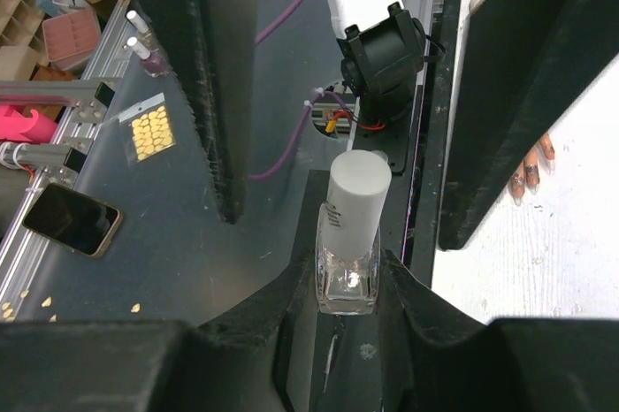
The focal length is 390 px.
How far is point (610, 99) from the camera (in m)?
0.459
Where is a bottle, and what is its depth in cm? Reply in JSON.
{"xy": [149, 57], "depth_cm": 59.2}
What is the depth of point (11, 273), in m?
0.543
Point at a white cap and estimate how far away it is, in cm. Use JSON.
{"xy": [361, 171], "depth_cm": 9.7}
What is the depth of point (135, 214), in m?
0.535
